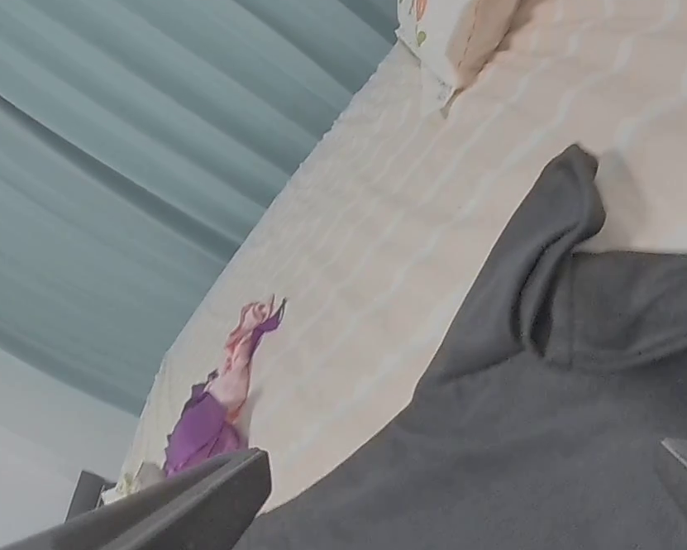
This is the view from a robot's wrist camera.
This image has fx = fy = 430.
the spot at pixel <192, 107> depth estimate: 1.482 m
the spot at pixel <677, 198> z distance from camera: 0.154 m
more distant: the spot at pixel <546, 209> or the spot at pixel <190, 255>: The spot at pixel <190, 255>
